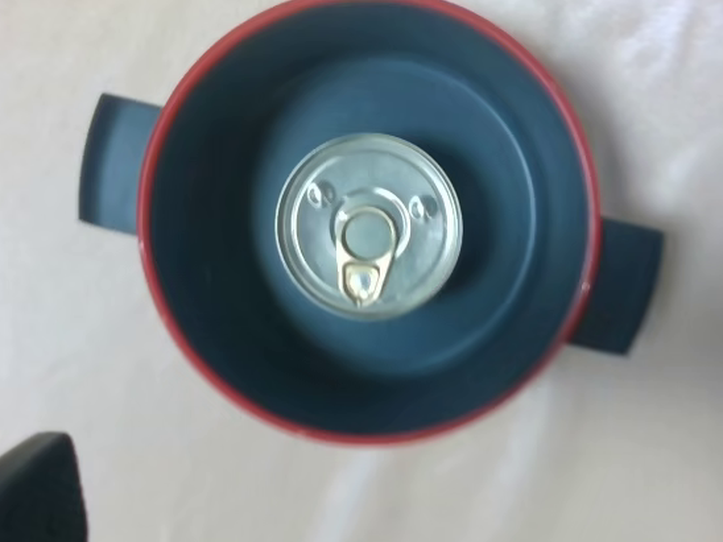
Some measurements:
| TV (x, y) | No TV in this image |
| the pot located at [546, 110] camera depth | 27.2 cm |
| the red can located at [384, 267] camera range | Can't see any red can |
| the spot at pixel [649, 137] depth from viewpoint | 31.9 cm |
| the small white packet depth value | Not in frame |
